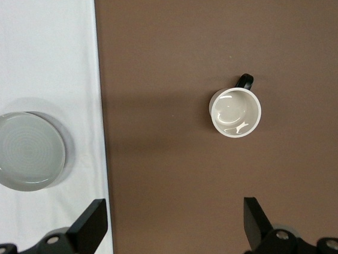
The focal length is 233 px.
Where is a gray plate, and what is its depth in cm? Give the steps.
Position in the image: (29, 150)
Edge pixels: (32, 113), (32, 191)
Span in the image = 191 - 113 = 78 px
Real span: about 18.1 cm
Distance = focal length * real span / span in the image = 233 * 18.1 / 78 = 54.1 cm
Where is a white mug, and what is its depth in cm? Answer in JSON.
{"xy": [235, 112], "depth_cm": 52.0}
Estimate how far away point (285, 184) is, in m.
0.554
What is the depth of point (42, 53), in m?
0.491
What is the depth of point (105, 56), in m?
0.496
